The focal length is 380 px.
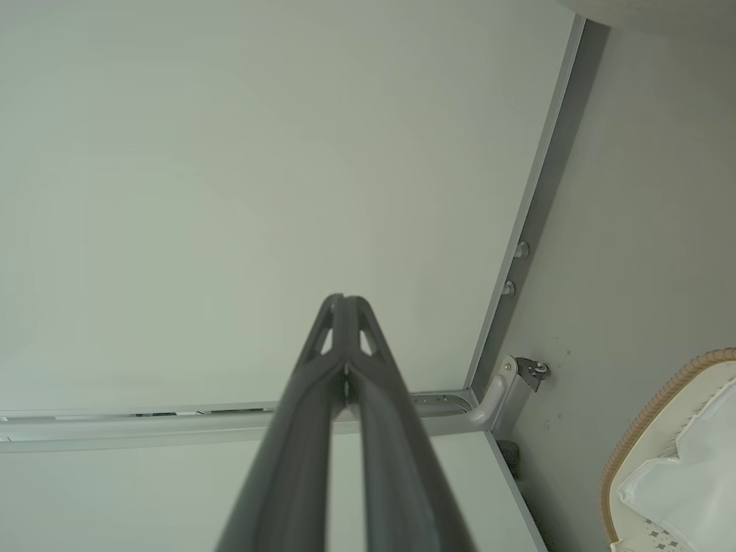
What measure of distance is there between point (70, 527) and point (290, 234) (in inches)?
25.54

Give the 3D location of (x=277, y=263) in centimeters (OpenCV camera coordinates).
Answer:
(-17.5, -2.4, 71.2)

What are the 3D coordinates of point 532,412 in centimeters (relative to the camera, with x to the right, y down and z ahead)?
(35.4, 29.7, 84.0)

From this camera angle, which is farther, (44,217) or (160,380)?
(160,380)

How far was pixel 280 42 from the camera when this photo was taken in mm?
527

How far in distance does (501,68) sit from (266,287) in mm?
553

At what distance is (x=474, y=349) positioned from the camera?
0.926 metres

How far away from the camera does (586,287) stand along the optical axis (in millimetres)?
683

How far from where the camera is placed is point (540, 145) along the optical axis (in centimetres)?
67.5

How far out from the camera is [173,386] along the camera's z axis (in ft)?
2.711

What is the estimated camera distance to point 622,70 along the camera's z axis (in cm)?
58.7

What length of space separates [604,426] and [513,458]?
30.0 cm

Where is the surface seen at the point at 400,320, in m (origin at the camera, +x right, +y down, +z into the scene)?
(0.072, 0.099, 0.840)

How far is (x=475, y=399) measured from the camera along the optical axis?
0.979 m

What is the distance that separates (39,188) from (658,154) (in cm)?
92.9

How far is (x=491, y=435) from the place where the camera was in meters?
0.864

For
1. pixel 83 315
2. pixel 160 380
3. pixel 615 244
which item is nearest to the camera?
pixel 615 244

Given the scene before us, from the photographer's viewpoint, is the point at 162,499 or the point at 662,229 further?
the point at 162,499

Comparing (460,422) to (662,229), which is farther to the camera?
(460,422)

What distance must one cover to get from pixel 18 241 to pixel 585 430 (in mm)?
1047

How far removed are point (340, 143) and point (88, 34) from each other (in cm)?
39.0

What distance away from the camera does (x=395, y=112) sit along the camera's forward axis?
60.5 cm

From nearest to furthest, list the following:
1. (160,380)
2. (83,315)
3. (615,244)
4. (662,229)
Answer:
(662,229)
(615,244)
(83,315)
(160,380)
